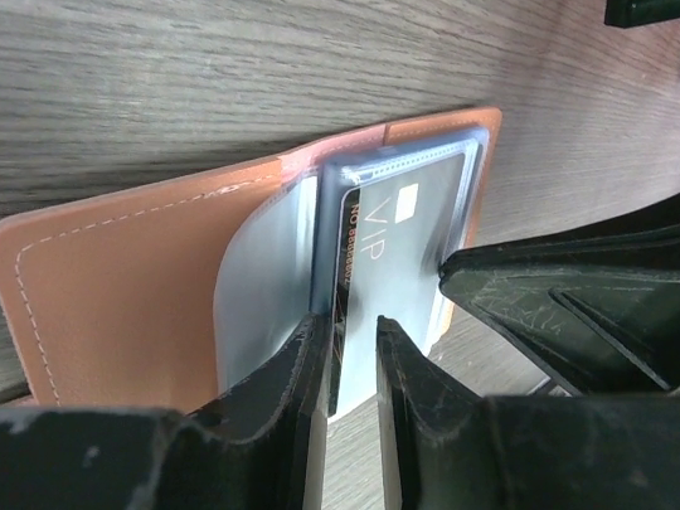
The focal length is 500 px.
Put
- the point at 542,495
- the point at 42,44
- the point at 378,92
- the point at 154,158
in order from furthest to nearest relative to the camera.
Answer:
1. the point at 378,92
2. the point at 154,158
3. the point at 42,44
4. the point at 542,495

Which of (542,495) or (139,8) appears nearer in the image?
(542,495)

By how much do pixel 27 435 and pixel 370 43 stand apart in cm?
11.8

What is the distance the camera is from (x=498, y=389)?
0.38 meters

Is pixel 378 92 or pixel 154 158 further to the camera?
pixel 378 92

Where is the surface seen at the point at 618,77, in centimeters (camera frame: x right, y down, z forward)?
(15.2, -9.7, 26.2)

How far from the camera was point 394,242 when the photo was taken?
0.15 meters

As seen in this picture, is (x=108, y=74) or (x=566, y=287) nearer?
(x=108, y=74)

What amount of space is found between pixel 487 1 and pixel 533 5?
3.0 cm

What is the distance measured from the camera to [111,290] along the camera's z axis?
0.333ft

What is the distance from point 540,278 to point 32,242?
0.14m

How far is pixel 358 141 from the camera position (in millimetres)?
138

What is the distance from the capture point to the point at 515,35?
0.564 ft

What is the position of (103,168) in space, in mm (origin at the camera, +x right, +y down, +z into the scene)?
(-44, -16, 94)

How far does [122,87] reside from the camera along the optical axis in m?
0.09

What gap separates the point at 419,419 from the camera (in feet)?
0.22

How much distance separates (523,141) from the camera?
0.704 feet

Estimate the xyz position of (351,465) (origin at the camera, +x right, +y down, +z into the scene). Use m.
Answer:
(0.006, 0.104, 0.241)

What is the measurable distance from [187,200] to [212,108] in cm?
2.0

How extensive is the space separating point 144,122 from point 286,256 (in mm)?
52

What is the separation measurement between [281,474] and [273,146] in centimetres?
8.2

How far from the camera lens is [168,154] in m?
0.10

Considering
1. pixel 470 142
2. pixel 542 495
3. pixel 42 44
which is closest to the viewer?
pixel 542 495
